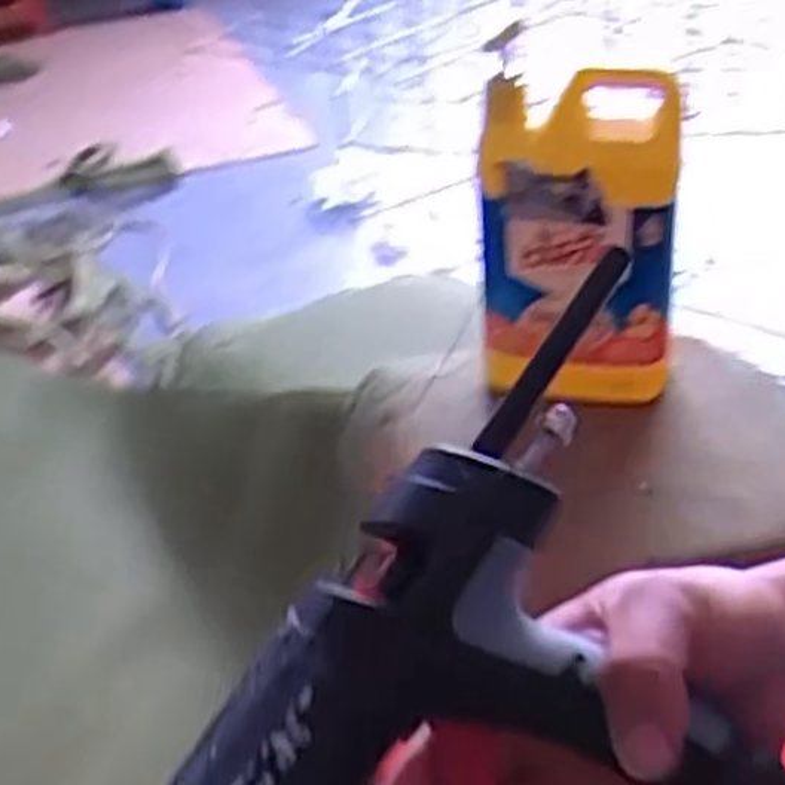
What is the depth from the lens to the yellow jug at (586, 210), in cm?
79.3
